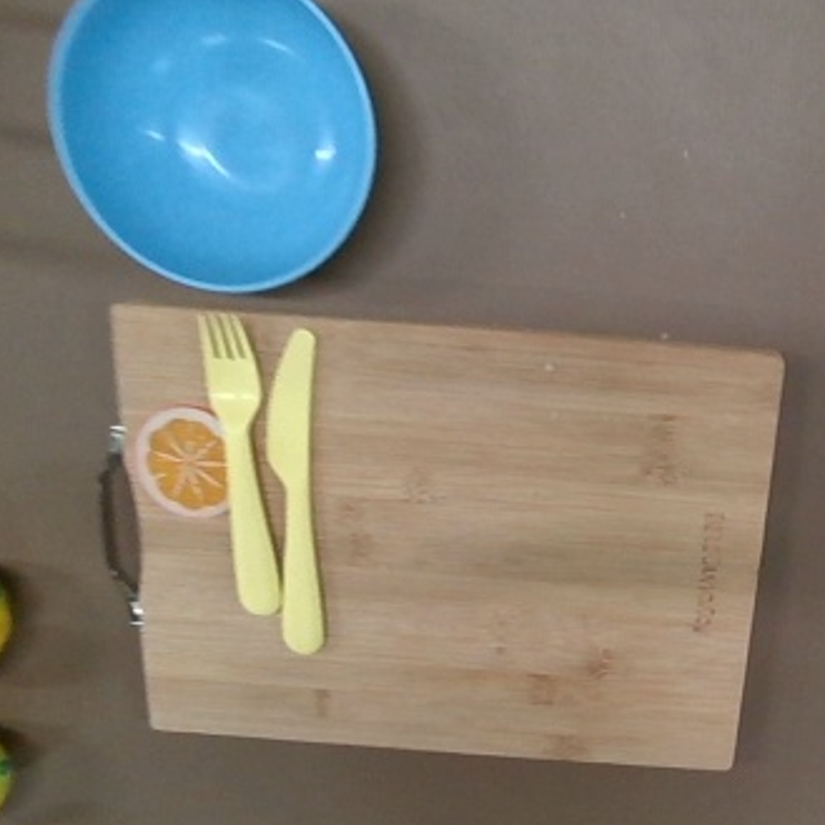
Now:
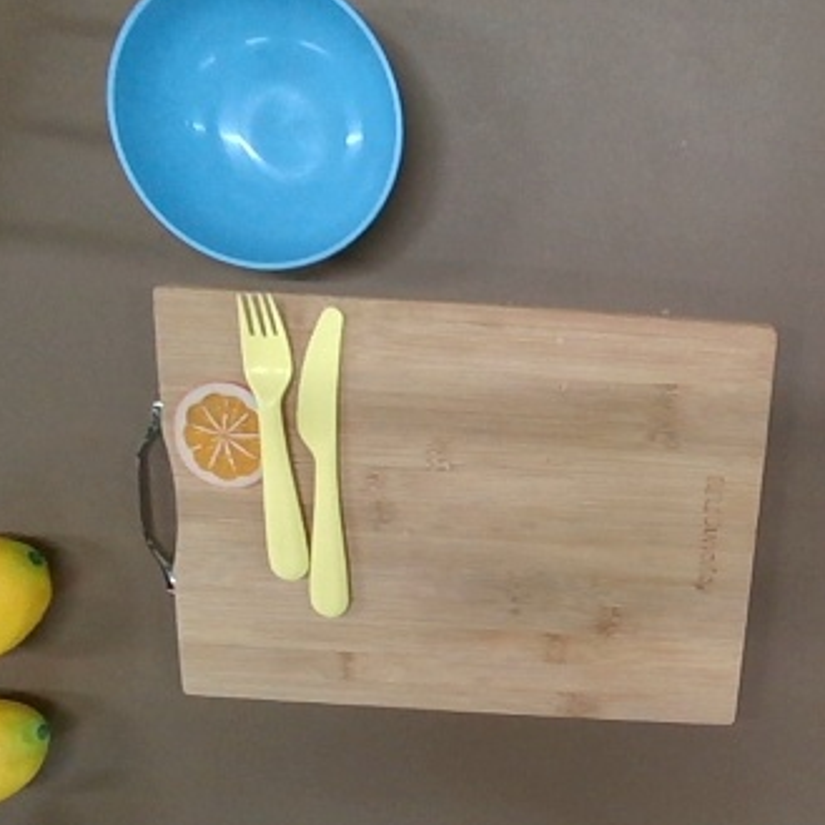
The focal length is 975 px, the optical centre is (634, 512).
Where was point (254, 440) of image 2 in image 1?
[221, 468]
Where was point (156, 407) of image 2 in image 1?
[117, 431]
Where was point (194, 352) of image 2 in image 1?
[156, 374]
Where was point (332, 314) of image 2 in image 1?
[303, 336]
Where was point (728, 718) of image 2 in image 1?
[725, 764]
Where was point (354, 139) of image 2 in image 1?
[325, 149]
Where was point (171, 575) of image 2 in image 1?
[136, 607]
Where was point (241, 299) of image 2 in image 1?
[205, 319]
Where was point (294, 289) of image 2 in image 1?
[262, 309]
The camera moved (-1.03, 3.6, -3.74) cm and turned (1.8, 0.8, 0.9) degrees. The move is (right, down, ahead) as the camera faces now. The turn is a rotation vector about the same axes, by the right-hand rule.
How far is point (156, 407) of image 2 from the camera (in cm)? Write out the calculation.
Same point in image 1: (117, 431)
Lens distortion: small
Without the rotation = (117, 431) rotated by (-1.8, -0.8, -0.9) degrees = (100, 470)
Shift in y = 470 - 407 = 63 px
Pixels from centre = 470 - 512 = -42 px
Depth = (focal length · move down - pixels from centre · move ahead) / shift = (975 · 3.6 - (-42) · (-3.74)) / 63 = (3510 - 157.08) / 63 = 3352.92 / 63 = 53.2 cm
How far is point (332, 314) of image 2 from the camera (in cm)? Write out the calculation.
Same point in image 1: (303, 336)
Lens distortion: small
Without the rotation = (303, 336) rotated by (-1.8, -0.8, -0.9) degrees = (287, 372)
Shift in y = 372 - 314 = 58 px
Pixels from centre = 372 - 512 = -140 px
Depth = (focal length · move down - pixels from centre · move ahead) / shift = (975 · 3.6 - (-140) · (-3.74)) / 58 = (3510 - 523.6) / 58 = 2986.4 / 58 = 51.5 cm
